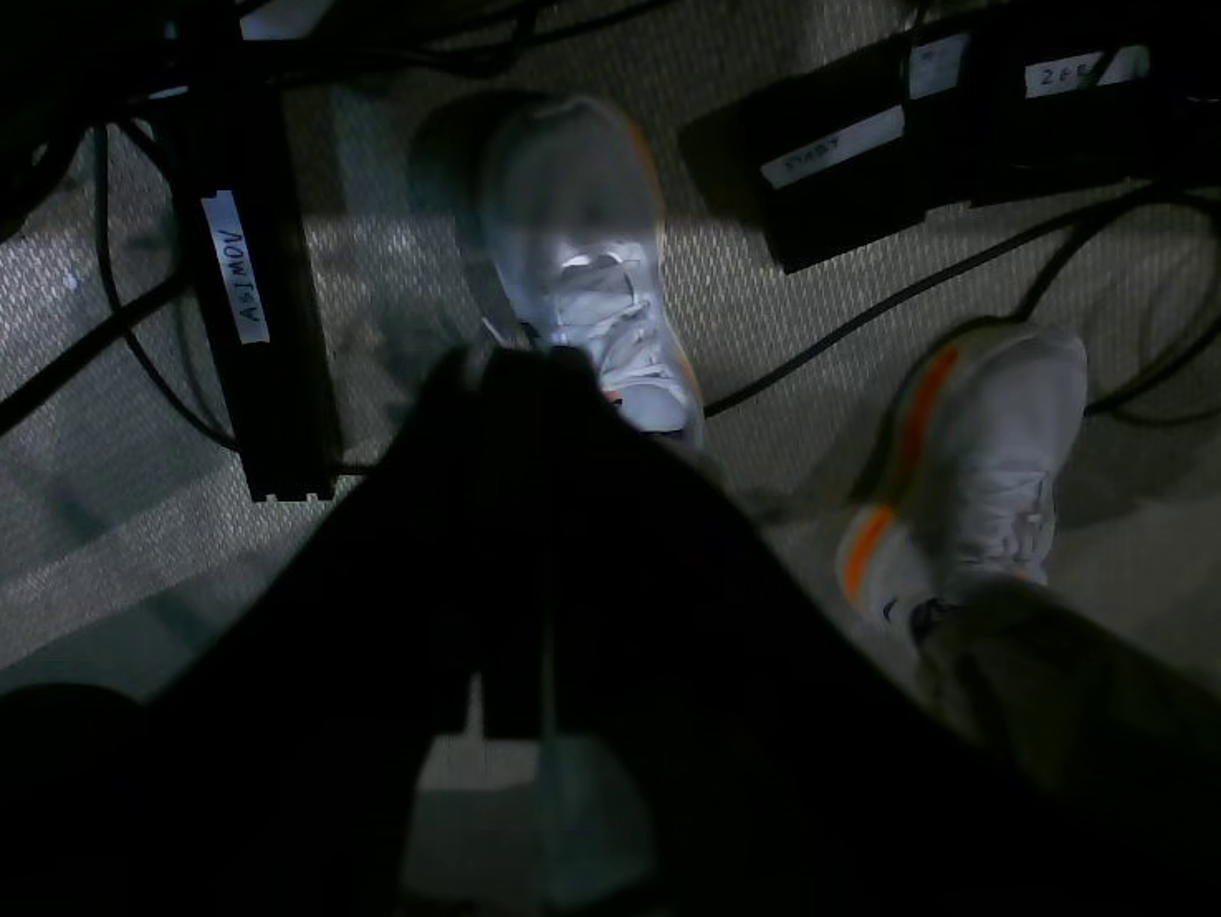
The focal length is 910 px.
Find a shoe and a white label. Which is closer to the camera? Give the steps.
Shoe: at (995, 368), depth ~ 60.2 cm
White label: at (871, 131), depth ~ 53.2 cm
Depths: 53.2 < 60.2
Closer: white label
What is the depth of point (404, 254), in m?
0.56
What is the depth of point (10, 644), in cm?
66.4
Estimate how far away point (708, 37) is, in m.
0.52
